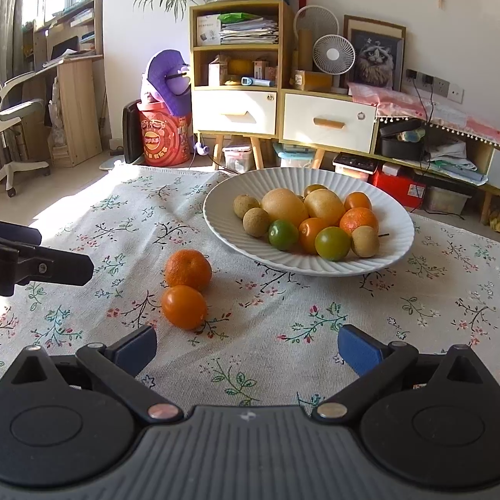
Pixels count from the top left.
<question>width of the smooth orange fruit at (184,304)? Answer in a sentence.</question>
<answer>It measures about 35 mm.</answer>
